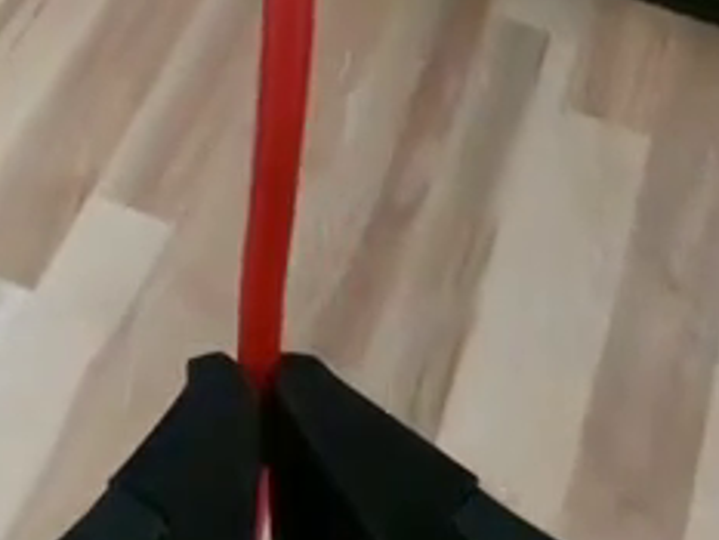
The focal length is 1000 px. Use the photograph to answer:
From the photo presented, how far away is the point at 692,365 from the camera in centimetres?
43.6

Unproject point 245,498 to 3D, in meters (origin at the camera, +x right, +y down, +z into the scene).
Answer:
(-0.008, 0.017, 0.073)

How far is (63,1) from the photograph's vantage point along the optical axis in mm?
463

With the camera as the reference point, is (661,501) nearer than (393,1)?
Yes

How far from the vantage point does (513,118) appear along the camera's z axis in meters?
0.481

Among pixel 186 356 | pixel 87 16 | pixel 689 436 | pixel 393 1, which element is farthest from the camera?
pixel 393 1

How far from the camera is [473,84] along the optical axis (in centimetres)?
48.6

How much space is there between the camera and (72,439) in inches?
14.29

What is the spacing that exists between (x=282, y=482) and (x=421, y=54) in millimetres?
419

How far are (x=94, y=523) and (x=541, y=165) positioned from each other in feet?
1.378

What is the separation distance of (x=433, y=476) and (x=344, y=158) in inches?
14.92

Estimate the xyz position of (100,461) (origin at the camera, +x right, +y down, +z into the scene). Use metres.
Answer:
(-0.096, 0.071, 0.362)

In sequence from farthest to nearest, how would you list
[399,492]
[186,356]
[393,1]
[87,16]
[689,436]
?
[393,1] → [87,16] → [689,436] → [186,356] → [399,492]

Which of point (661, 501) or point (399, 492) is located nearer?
point (399, 492)

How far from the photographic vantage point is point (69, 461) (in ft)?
1.178

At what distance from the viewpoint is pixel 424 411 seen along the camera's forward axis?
40.0cm

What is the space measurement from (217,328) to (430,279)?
92 millimetres

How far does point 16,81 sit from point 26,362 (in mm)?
140

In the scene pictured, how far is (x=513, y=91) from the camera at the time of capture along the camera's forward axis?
48.9 centimetres

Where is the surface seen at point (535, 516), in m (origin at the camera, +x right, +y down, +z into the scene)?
(0.062, 0.090, 0.390)

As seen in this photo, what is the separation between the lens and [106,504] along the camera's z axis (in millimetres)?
70

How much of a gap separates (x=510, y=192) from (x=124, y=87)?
17.8 centimetres
